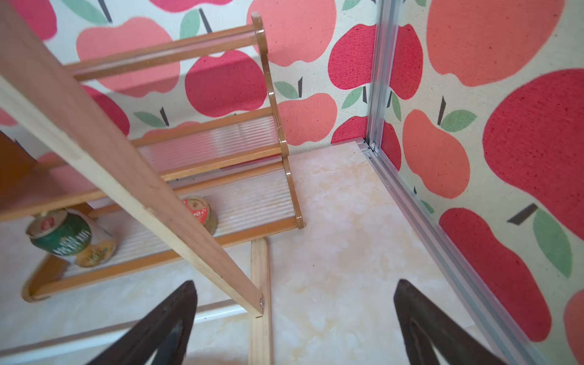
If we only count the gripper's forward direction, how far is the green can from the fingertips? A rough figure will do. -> 193 mm
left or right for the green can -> left
